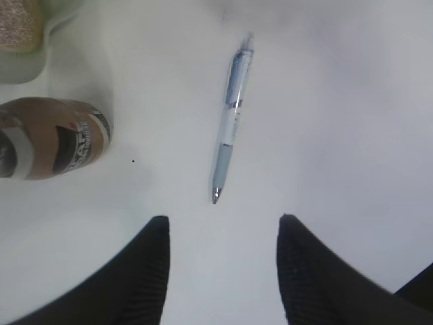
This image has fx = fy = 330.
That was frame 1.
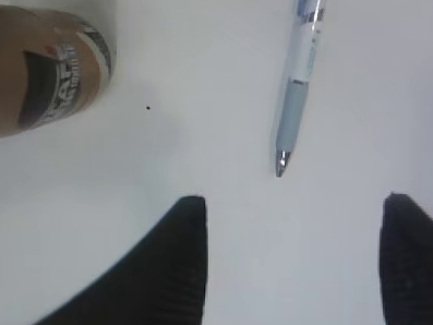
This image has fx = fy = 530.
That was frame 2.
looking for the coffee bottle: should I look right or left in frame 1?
left
